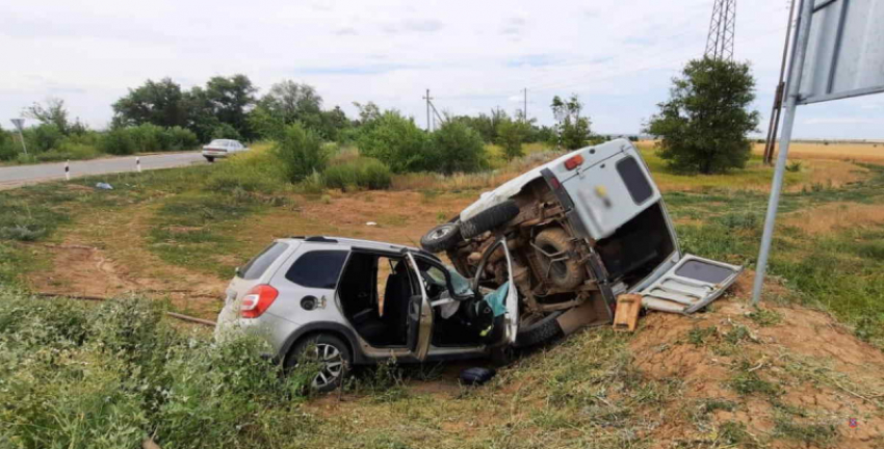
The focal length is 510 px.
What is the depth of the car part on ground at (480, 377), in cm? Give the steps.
Edge pixels: (460, 374), (495, 374)
Real size ≈ 36.4 cm
Size in the image = 495 − 460 = 35 px
Distance from the camera = focal length × real size / size in the image = 510 × 36.4 / 35 = 530.4 cm
